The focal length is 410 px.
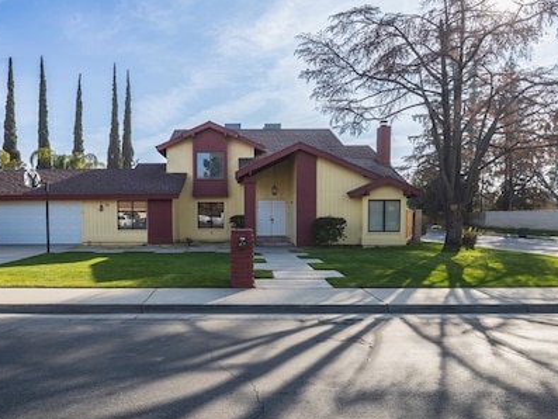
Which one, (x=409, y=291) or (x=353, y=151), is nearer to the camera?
(x=409, y=291)

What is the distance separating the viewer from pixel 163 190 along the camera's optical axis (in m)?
20.3

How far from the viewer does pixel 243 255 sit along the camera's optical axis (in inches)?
369

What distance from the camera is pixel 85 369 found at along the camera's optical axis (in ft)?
14.2

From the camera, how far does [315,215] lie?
20166 millimetres

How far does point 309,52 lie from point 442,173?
7890 mm

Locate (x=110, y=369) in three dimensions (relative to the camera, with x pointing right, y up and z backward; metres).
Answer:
(-1.90, -1.80, -4.35)

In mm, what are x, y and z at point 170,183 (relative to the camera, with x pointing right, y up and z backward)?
(-5734, 1340, -21175)

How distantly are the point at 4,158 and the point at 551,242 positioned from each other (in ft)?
160

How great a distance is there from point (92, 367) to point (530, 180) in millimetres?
54110

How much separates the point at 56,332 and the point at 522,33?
19386 mm

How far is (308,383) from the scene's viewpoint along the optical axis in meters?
4.26

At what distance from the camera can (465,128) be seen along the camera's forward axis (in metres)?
19.1

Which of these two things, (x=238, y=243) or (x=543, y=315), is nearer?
(x=543, y=315)

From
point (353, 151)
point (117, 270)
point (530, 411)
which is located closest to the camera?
point (530, 411)

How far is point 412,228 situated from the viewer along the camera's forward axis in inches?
974

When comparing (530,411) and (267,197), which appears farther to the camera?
(267,197)

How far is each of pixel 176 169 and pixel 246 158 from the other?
13.1ft

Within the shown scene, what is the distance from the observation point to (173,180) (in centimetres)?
2157

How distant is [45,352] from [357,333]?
4360 millimetres

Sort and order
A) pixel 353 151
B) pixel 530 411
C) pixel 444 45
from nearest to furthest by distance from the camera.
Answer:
pixel 530 411, pixel 444 45, pixel 353 151

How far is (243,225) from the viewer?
819 inches

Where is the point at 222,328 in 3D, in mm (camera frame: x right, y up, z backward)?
(-892, -1854, -6268)
